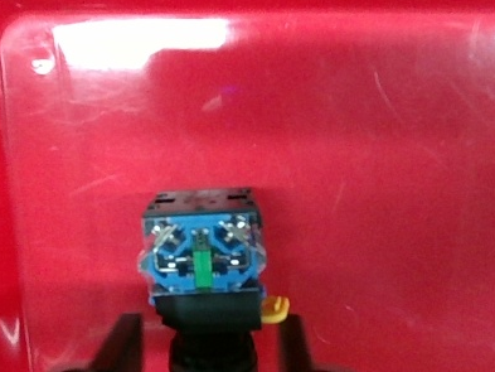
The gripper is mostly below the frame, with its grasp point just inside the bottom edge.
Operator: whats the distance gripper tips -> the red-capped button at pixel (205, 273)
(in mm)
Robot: 39 mm
